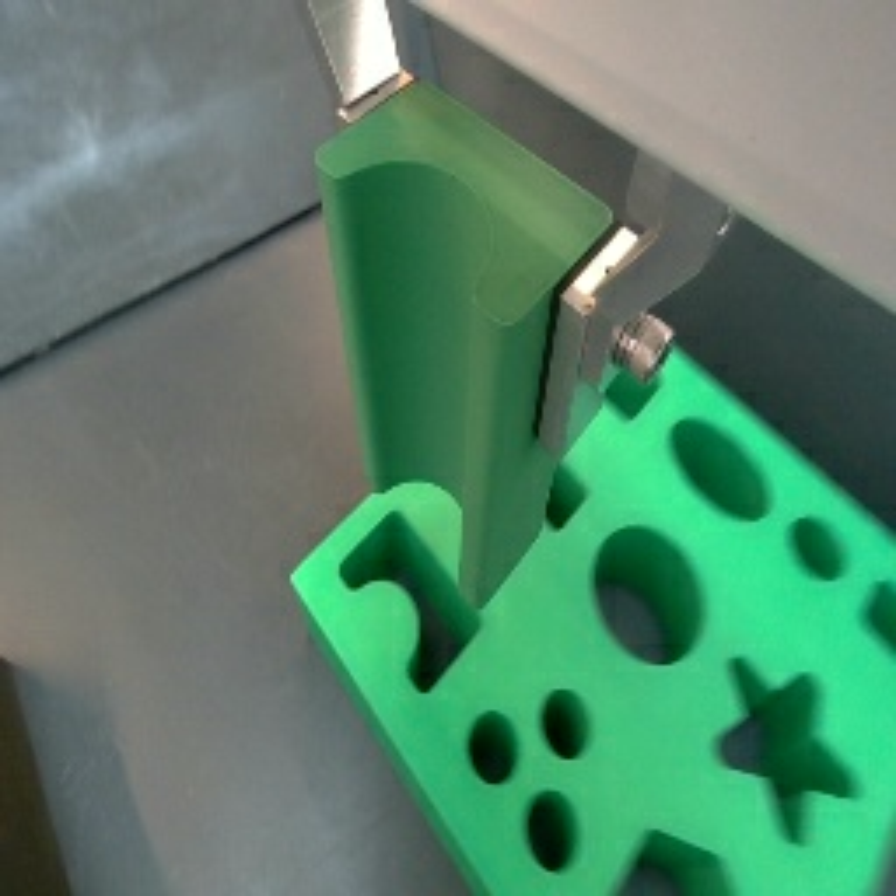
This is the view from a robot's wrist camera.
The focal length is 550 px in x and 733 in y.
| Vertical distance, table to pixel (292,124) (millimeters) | 39 |
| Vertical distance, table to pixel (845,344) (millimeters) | 74 |
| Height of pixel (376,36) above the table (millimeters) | 217 |
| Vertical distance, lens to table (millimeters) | 282 |
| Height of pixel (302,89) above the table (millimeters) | 50 |
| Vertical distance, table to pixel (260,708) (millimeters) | 0 |
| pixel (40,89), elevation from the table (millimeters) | 85 |
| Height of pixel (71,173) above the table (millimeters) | 56 |
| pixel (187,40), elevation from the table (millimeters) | 85 |
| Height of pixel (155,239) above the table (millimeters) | 21 |
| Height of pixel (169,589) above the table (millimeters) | 0 |
